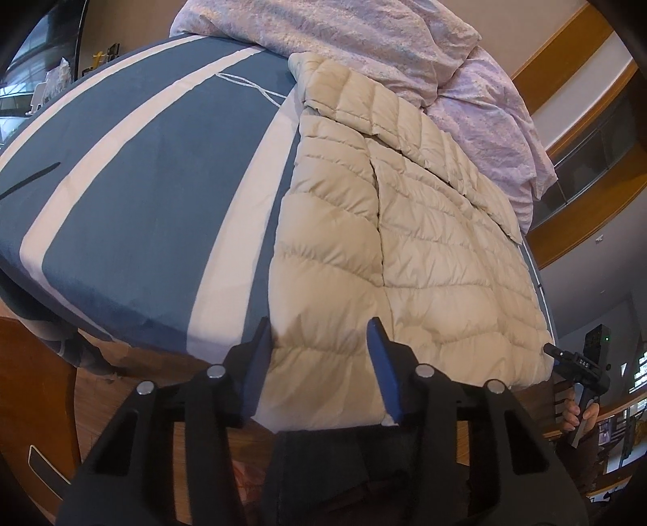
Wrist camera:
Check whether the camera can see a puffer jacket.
yes
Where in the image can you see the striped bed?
(x=134, y=226)
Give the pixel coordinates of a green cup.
no green cup in view
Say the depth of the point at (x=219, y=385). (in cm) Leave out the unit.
6.9
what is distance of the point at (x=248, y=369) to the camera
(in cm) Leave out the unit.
7.8
